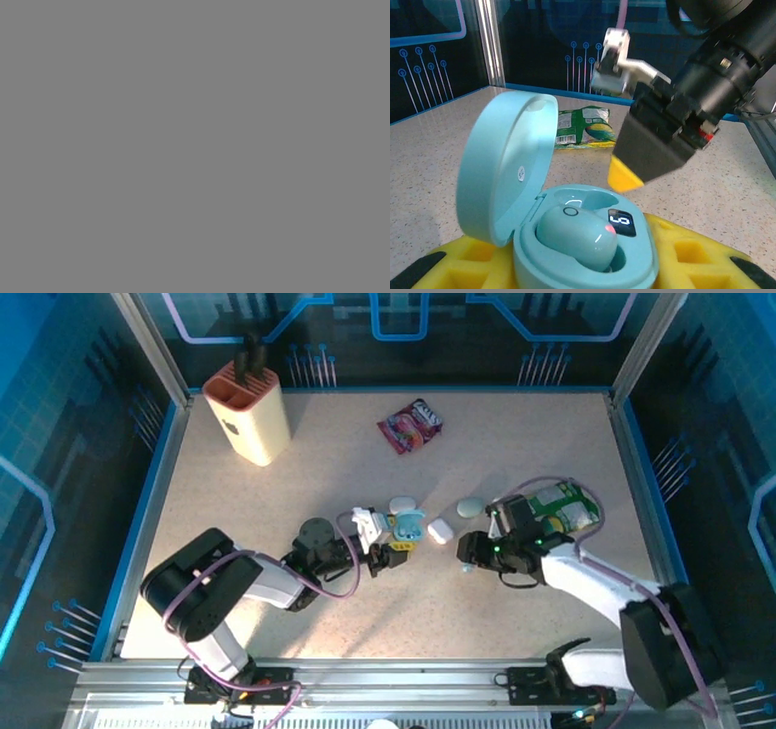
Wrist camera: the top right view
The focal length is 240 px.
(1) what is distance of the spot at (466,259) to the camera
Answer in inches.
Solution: About 2.4 inches
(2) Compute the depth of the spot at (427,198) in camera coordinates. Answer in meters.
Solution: About 0.302 meters
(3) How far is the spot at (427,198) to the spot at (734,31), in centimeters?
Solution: About 37.7 centimeters
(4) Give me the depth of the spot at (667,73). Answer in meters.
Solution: About 0.602 meters
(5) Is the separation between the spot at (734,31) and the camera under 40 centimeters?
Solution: Yes
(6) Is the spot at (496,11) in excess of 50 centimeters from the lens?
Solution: Yes
